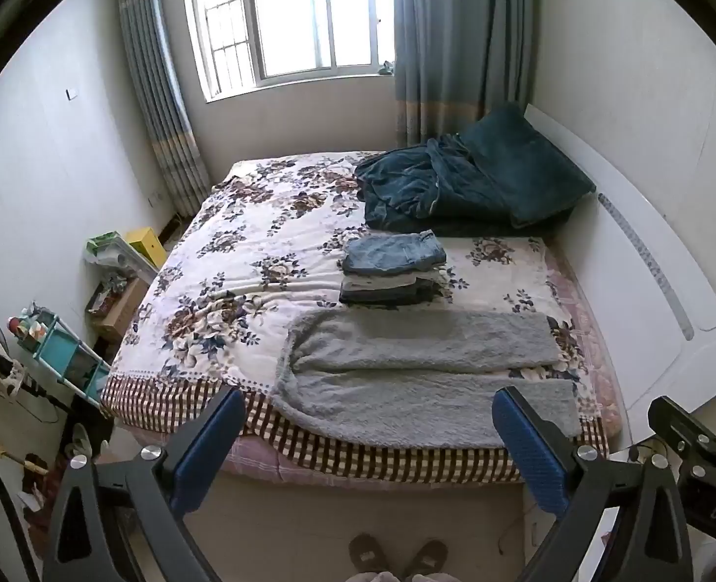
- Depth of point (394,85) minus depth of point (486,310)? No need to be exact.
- Roughly 0.64 m.
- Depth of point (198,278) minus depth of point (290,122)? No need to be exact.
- Roughly -0.67 m.
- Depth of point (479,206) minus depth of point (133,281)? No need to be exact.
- Roughly -0.46 m.
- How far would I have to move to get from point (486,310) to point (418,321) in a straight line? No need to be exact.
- Roughly 0.22 m.
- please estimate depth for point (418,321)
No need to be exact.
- Roughly 0.81 m.
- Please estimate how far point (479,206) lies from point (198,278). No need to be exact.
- Roughly 1.11 m.
